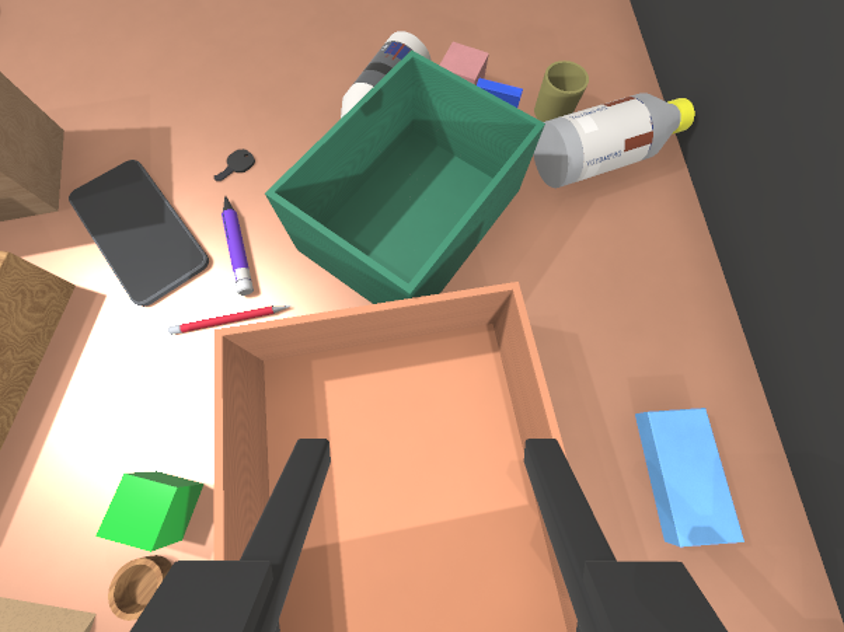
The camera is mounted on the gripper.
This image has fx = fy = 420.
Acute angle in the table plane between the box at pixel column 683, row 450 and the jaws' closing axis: 86 degrees
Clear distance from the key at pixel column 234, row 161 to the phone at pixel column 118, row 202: 4.5 cm
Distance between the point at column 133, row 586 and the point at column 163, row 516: 6.4 cm
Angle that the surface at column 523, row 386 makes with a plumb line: 0 degrees
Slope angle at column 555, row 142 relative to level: 89 degrees
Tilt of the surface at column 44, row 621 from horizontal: 39 degrees
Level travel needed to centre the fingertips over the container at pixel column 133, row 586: 20.2 cm
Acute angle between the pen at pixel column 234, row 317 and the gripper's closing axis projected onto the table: 13 degrees
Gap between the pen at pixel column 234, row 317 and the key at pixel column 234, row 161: 13.8 cm
